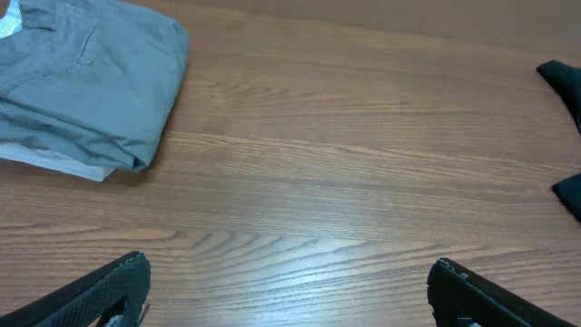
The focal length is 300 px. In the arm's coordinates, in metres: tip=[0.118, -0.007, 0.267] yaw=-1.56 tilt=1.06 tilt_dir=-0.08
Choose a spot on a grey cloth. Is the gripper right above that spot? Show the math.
Grey cloth: pixel (93, 58)
Going straight down, the gripper lands: below the picture
Offset right in the picture ≈ -0.235 m
Offset up in the picture ≈ 0.305 m
Picture right, in the arm's axes = (cos(yaw), sin(yaw)) = (cos(-1.56), sin(-1.56)) = (0.011, -1.000)
Picture up, in the arm's axes = (-sin(yaw), cos(yaw)) = (1.000, 0.011)
Move = offset right × picture right + offset up × picture up = -0.235 × (0.011, -1.000) + 0.305 × (1.000, 0.011) = (0.302, 0.238) m
Target = tip + move = (0.118, -0.007) + (0.302, 0.238) = (0.420, 0.231) m
Length of the move = √(0.302² + 0.238²) = 0.385 m
Lined up (within 0.02 m)? 0.385 ≥ 0.02, so no
